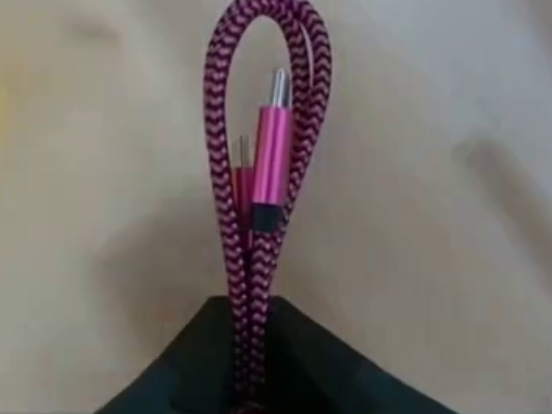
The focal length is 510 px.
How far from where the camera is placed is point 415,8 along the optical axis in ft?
0.42

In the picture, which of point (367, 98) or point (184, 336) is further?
point (367, 98)

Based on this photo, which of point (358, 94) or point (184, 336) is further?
point (358, 94)

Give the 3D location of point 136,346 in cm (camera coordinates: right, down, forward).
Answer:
(-3.5, 3.5, 12.2)

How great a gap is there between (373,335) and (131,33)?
0.319ft

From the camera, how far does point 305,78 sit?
0.10 m

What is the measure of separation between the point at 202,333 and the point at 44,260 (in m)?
0.06

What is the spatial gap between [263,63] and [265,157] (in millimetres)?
43

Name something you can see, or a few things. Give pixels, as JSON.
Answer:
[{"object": "braided maroon cord", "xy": [260, 153]}]

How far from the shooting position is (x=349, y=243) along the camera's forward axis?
4.86 inches

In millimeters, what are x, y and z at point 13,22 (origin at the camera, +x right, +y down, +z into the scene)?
(-71, -50, 131)

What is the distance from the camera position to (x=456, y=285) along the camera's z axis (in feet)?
0.40

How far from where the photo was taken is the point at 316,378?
6.9 cm

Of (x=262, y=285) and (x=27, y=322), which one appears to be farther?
(x=27, y=322)

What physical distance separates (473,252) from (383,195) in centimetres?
2.4

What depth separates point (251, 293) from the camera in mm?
94

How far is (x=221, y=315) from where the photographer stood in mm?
93

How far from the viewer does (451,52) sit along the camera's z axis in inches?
5.01
